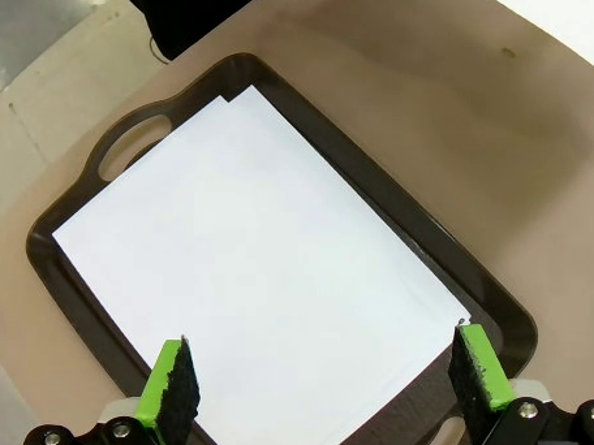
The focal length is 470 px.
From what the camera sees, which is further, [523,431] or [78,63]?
[78,63]

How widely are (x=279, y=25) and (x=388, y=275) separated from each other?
0.928 ft

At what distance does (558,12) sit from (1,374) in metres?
1.614

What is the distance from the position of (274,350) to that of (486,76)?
349 mm

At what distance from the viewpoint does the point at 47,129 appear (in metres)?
1.459

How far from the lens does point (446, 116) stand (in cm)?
44.1

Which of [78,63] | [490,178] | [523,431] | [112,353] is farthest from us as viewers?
[78,63]

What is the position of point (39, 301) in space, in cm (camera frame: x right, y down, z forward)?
(-24.5, 7.6, 39.8)

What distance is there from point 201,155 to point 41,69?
4.884 ft

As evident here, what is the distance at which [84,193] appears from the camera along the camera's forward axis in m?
0.412

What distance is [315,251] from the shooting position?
405 mm

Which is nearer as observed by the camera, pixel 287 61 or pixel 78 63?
pixel 287 61

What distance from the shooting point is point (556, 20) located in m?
0.255

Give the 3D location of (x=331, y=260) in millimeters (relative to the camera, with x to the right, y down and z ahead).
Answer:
(30, 33, 403)

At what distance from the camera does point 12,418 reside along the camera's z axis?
1.203 meters

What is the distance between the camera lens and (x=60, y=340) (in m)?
0.389

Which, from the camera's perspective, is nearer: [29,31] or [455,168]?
[455,168]

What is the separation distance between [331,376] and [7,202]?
1.454m

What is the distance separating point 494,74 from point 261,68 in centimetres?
24.6

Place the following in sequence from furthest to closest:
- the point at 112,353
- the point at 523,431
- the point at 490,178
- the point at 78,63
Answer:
the point at 78,63, the point at 490,178, the point at 112,353, the point at 523,431

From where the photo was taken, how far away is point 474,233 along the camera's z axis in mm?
412

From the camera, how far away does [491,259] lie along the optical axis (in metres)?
0.406

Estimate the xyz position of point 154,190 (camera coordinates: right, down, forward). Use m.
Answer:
(-0.132, -0.029, 0.421)
